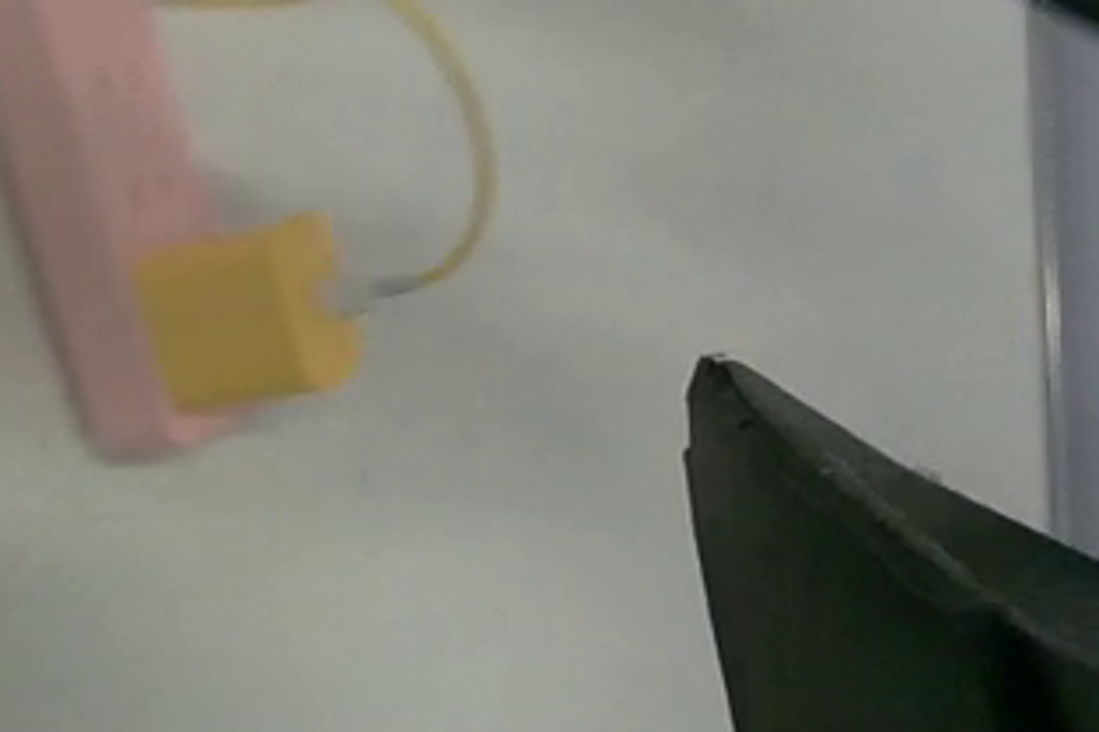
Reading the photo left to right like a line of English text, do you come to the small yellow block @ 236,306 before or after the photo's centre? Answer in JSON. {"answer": "before"}
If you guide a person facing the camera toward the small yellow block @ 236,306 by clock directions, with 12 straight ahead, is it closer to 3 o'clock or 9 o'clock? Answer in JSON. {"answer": "3 o'clock"}
